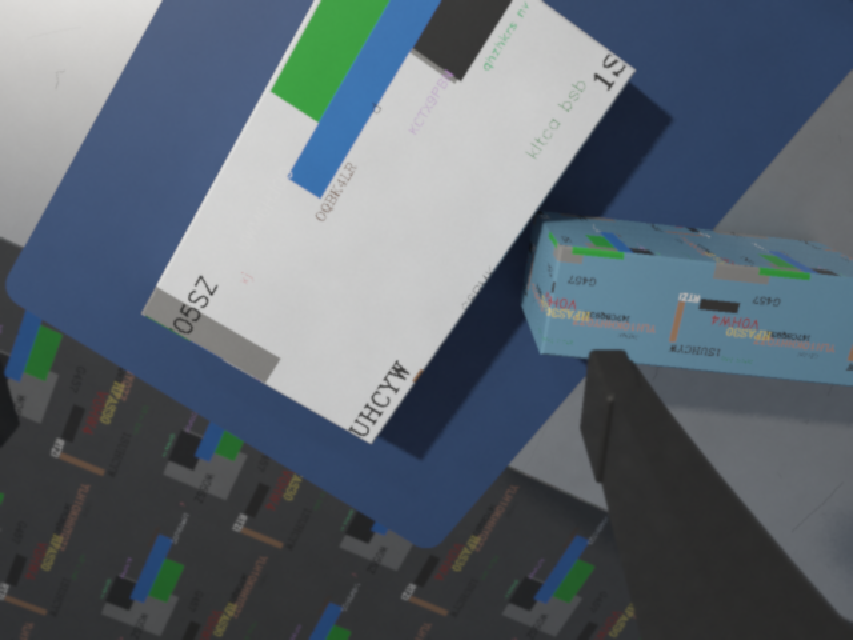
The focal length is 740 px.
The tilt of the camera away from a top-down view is 20°.
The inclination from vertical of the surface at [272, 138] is 90°.
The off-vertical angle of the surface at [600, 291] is 90°.
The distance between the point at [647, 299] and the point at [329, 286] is 0.106 meters.
